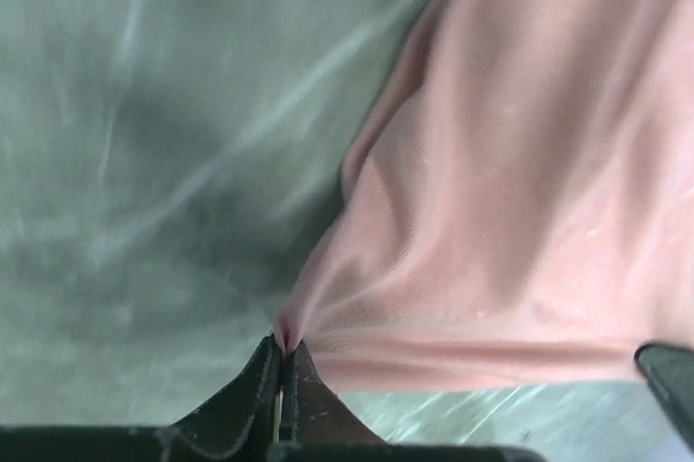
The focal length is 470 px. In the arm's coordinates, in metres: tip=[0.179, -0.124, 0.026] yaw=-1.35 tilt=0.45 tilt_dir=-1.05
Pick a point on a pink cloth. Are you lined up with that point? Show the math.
Pink cloth: pixel (509, 244)
Spot straight below the gripper: (270, 317)
Error right in the image ≈ 0.094 m
Error up in the image ≈ 0.008 m
Image right, in the arm's axes = (cos(yaw), sin(yaw)) = (cos(-1.35), sin(-1.35)) = (0.219, -0.976)
Image up, in the arm's axes = (-sin(yaw), cos(yaw)) = (0.976, 0.219)
Move = error right × image right + error up × image up = 0.094 × (0.219, -0.976) + 0.008 × (0.976, 0.219) = (0.028, -0.090) m
New position = tip + move = (0.179, -0.124) + (0.028, -0.090) = (0.207, -0.214) m
Distance to move = √(0.028² + (-0.090)²) = 0.094 m
Lined up (within 0.02 m)? 0.094 ≥ 0.02, so no
